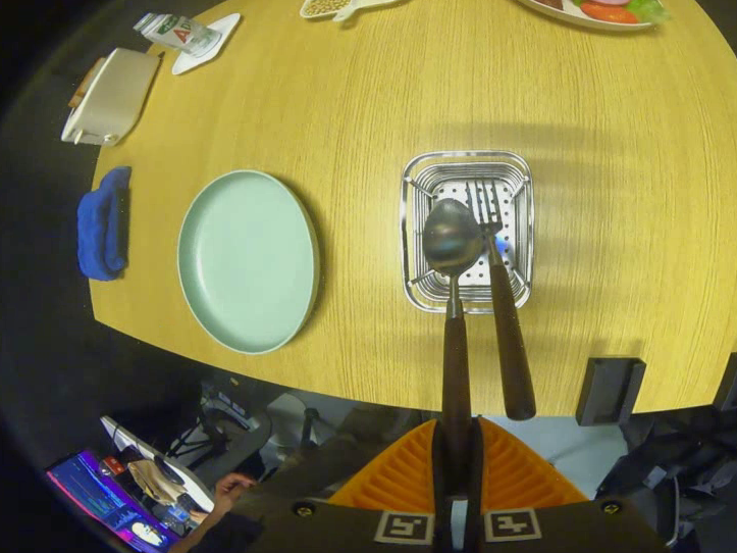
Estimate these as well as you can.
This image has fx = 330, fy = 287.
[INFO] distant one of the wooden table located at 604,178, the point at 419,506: wooden table located at 604,178
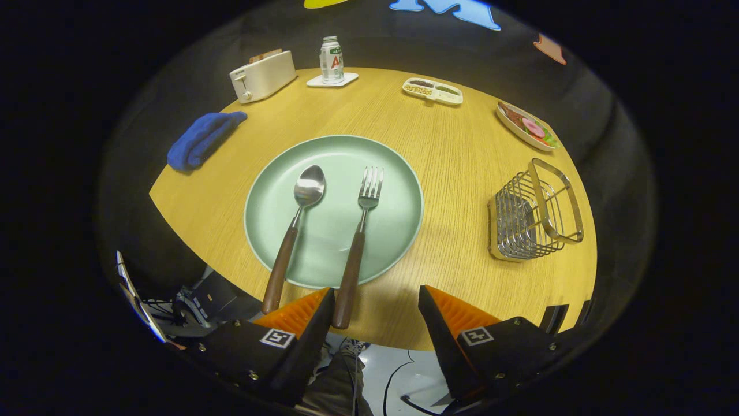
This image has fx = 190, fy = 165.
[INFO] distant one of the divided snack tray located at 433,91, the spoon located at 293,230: divided snack tray
